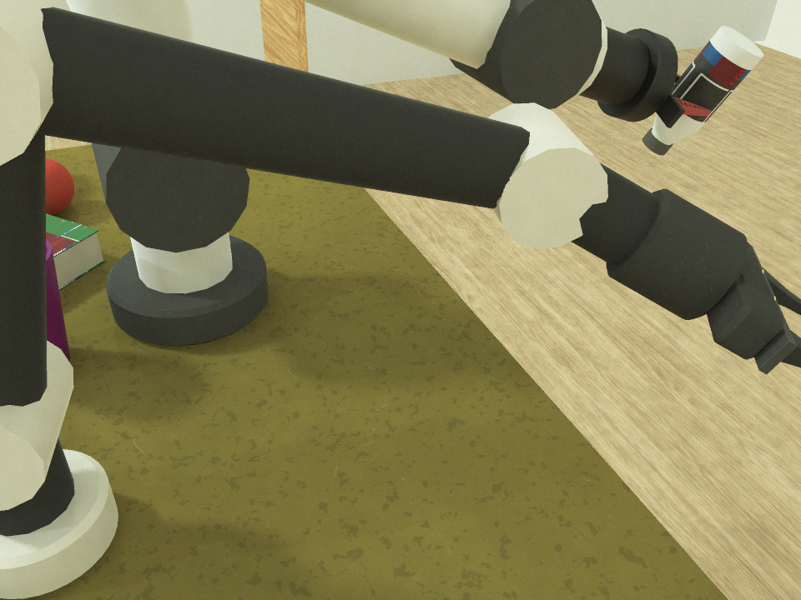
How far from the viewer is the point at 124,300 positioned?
56.5 cm

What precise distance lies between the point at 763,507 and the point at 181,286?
1536 mm

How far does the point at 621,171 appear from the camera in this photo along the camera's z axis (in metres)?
3.102

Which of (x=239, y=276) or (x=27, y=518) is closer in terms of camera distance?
(x=27, y=518)

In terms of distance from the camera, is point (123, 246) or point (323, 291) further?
point (123, 246)

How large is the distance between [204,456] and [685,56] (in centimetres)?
478.6

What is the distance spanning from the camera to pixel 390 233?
28.72 inches

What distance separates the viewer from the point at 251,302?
23.19 inches

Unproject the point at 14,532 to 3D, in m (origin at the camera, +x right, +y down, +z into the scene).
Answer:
(-0.207, 0.125, 0.384)

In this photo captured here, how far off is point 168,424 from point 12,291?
0.216 metres

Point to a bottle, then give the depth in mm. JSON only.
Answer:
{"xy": [706, 85], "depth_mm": 709}

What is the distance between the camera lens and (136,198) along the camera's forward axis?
499mm

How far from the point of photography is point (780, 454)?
69.50 inches

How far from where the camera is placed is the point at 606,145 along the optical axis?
10.930ft

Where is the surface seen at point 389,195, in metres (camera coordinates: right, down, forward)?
(-0.045, -0.420, 2.870)

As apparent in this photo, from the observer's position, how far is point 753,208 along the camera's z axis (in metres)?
2.838

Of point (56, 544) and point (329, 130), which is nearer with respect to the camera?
point (329, 130)

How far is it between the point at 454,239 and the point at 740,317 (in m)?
2.212
